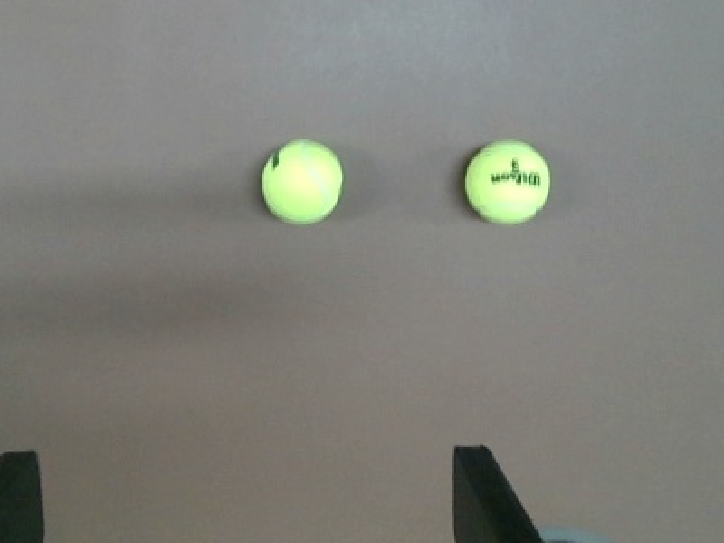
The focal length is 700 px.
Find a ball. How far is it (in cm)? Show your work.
Position in the image: (303, 171)
Endpoints: (303, 140), (303, 223)
Apparent size = 223 - 140 = 83 px
True size ≈ 6.8 cm
Depth = focal length × true size / apparent size = 700 × 6.8 / 83 = 57.3 cm
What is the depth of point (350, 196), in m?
0.624
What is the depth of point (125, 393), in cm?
65.4
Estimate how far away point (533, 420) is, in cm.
65.6
